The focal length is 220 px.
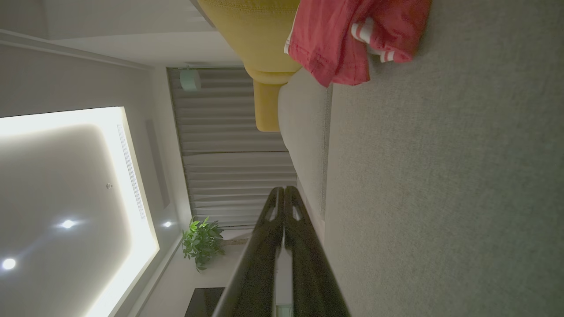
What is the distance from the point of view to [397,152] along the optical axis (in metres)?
0.189

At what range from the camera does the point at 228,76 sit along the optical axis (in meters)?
3.546

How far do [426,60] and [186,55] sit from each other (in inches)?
115.46

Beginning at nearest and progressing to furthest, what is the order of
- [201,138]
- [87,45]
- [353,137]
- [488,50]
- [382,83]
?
[488,50]
[382,83]
[353,137]
[87,45]
[201,138]

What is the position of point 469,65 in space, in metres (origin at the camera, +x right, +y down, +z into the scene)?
(0.108, -0.065, 0.121)

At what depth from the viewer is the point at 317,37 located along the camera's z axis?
0.204 m

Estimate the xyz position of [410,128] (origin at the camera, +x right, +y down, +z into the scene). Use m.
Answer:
(0.102, -0.038, 0.172)

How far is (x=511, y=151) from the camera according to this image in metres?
0.103

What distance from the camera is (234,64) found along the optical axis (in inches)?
127.42

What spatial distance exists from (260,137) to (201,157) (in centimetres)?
114.1

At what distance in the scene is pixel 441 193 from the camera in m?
0.145

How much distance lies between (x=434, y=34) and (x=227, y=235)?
4336mm

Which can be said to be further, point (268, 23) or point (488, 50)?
point (268, 23)

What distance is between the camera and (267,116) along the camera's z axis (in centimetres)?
291.4

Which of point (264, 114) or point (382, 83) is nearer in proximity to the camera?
point (382, 83)

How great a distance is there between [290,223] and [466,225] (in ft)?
0.392

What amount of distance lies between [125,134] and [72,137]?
0.701 meters

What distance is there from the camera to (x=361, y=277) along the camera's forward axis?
10.50 inches

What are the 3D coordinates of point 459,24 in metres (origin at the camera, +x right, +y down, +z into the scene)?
(0.107, -0.092, 0.125)

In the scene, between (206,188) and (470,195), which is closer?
(470,195)

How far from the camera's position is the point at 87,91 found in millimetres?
2269

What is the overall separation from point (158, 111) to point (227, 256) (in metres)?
2.701

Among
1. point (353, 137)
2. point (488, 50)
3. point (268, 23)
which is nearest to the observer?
point (488, 50)
